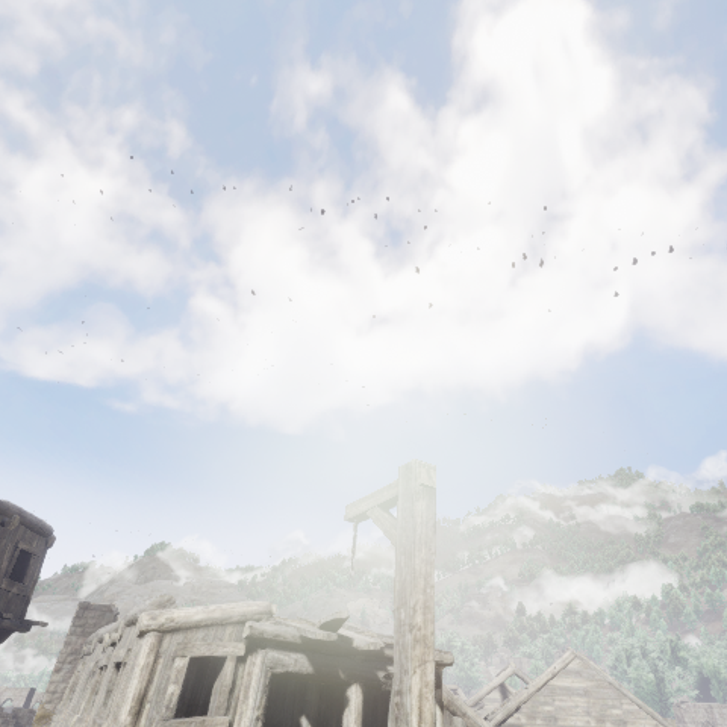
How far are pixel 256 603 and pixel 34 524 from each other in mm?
10825

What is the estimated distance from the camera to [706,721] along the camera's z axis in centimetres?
3936

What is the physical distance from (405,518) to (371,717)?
10.5 meters

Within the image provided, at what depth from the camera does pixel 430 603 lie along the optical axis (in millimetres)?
4304

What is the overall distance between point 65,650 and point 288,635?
73.3 feet

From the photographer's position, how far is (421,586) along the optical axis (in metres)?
4.34

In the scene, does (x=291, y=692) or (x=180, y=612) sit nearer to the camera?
(x=180, y=612)

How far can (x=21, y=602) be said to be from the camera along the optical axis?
16.2 m

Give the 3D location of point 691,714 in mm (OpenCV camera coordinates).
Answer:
(30372, 32683, 40535)

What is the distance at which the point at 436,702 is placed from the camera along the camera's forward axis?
35.5 feet

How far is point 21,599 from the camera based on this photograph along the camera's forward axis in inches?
639

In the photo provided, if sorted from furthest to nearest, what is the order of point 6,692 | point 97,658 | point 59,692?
point 6,692, point 59,692, point 97,658

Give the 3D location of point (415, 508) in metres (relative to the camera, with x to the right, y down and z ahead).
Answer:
(0.55, 1.50, 4.74)

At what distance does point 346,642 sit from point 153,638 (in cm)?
375

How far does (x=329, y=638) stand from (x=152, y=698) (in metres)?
3.18

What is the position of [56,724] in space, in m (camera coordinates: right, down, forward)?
(-8.53, 10.32, 13.81)

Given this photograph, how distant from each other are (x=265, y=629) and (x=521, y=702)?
16.0 m

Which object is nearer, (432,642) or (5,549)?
(432,642)

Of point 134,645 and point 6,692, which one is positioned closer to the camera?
point 134,645

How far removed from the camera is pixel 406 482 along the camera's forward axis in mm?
5005

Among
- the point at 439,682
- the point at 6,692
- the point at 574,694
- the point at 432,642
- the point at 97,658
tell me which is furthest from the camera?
the point at 6,692

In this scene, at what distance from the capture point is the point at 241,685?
926 cm

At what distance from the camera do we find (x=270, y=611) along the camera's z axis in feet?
33.1
